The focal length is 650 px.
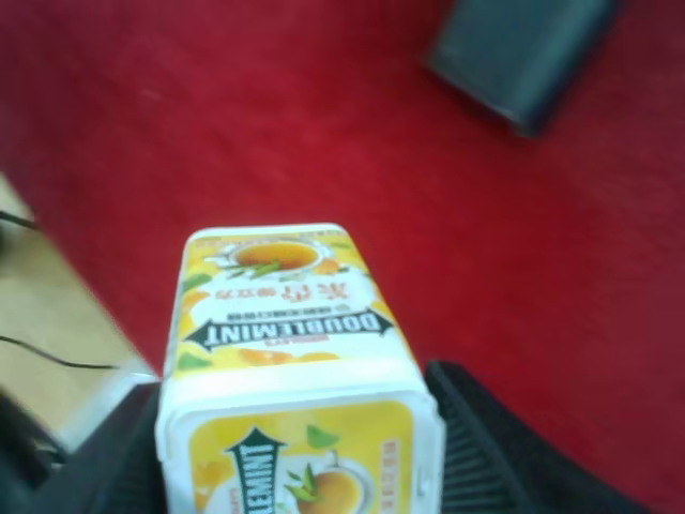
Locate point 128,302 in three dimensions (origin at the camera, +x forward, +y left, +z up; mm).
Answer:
(427, 142, -21)

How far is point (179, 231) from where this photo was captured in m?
0.414

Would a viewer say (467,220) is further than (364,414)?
Yes

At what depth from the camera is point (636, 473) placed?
31.5 cm

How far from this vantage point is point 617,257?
32.1cm

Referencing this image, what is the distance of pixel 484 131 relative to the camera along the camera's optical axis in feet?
1.134

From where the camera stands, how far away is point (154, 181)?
1.381ft

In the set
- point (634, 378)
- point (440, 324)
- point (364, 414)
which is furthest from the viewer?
point (440, 324)

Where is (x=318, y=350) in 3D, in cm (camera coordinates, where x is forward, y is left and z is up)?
(10.7, 0.5, -1.3)

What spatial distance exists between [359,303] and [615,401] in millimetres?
239

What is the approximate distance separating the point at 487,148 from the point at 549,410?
0.138 m

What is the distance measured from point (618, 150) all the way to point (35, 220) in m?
0.372

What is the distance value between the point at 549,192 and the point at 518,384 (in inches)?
3.90

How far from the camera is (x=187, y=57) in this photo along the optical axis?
1.356 feet

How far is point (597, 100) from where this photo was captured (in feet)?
1.069

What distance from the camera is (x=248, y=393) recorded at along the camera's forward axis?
3.80 inches

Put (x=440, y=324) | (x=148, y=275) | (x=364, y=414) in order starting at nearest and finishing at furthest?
1. (x=364, y=414)
2. (x=440, y=324)
3. (x=148, y=275)

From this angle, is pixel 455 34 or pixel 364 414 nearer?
pixel 364 414

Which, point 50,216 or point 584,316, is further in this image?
point 50,216

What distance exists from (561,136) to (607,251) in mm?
62

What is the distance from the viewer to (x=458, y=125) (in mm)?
351

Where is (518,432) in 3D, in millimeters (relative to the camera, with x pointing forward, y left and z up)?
(93, -24, -23)

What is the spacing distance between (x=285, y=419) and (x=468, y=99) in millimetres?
285
